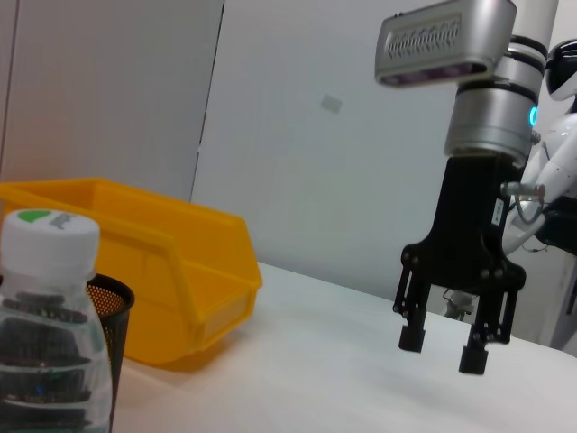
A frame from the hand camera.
> Camera distance of point [444, 118]? Use a full sentence.
The z-distance from the camera to point [444, 118] is 79.0 cm.
> What is the distance between the bottle at pixel [50, 344] and point [132, 401], measured point to point? Use a full sentence. Not visible? Then just say missing.
The actual distance between the bottle at pixel [50, 344] and point [132, 401] is close to 24.3 cm.
> what is distance between point [240, 188] and point [177, 159]
Use a full sentence.
The direct distance between point [240, 188] and point [177, 159] works out to 11.4 cm.
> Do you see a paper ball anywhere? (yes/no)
No
